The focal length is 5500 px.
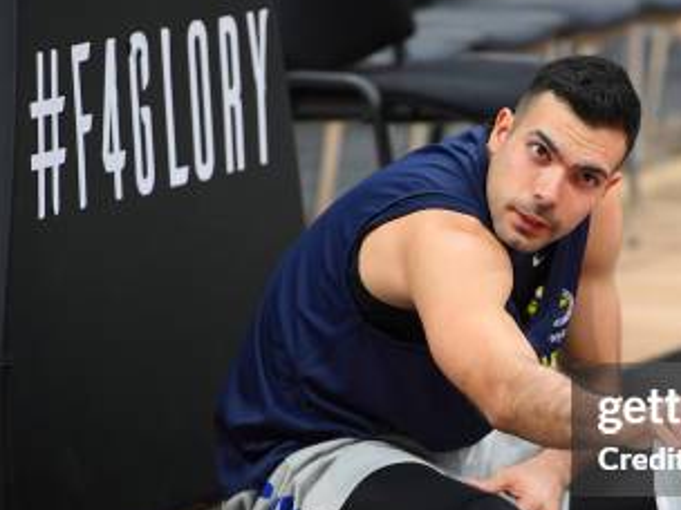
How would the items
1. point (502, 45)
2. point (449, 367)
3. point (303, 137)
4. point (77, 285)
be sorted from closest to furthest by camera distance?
1. point (449, 367)
2. point (77, 285)
3. point (502, 45)
4. point (303, 137)

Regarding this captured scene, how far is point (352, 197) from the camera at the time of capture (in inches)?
318

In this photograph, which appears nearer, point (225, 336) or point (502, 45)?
point (225, 336)

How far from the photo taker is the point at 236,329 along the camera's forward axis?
9.53 meters

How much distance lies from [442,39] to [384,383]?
544 cm

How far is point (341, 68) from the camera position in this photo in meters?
12.7

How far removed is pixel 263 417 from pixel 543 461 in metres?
0.43

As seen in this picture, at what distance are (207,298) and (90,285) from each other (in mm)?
657

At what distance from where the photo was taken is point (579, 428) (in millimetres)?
7250

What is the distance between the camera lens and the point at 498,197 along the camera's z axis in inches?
301

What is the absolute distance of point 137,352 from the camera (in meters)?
8.99

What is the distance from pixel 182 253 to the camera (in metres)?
9.23

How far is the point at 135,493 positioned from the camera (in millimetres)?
8983

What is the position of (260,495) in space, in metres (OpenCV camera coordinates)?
(-0.12, 0.36, 8.15)

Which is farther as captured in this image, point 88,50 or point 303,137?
point 303,137

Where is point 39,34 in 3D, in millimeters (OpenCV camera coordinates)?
(-463, -339, 8464)

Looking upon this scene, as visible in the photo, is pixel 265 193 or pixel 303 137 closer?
pixel 265 193

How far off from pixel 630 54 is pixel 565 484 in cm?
760

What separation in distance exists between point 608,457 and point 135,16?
6.09ft

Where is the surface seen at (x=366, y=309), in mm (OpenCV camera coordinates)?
(37, 79, 7959)

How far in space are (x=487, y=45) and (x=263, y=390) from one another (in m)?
5.48

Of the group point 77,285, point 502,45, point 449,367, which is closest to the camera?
point 449,367

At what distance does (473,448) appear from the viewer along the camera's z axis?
8433 millimetres
